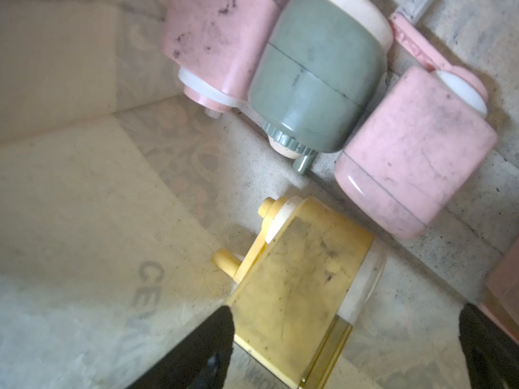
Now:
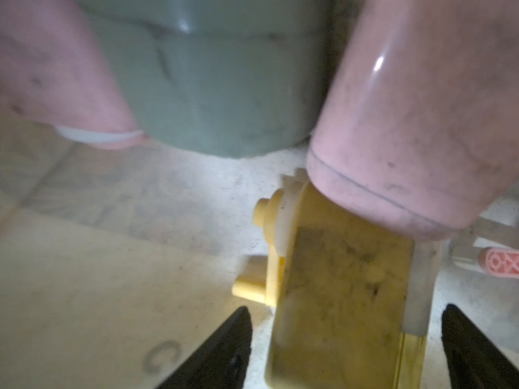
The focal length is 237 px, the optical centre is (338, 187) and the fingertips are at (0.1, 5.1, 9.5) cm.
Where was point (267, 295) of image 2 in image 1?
[239, 271]
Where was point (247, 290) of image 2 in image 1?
[224, 263]
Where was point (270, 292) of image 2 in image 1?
[244, 267]
